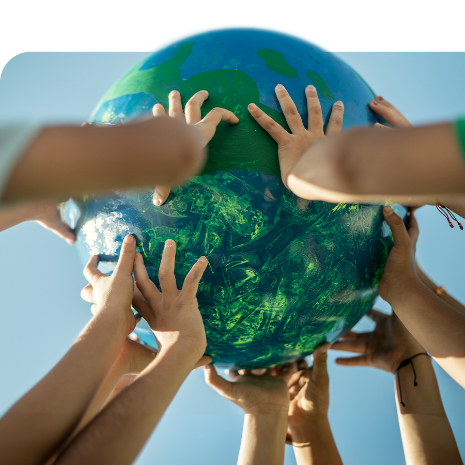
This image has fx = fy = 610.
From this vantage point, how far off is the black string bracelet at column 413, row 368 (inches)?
about 27.9 inches

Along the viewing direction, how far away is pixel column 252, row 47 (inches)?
about 24.4 inches

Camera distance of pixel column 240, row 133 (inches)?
about 22.5 inches

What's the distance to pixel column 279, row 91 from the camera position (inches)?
about 22.9 inches

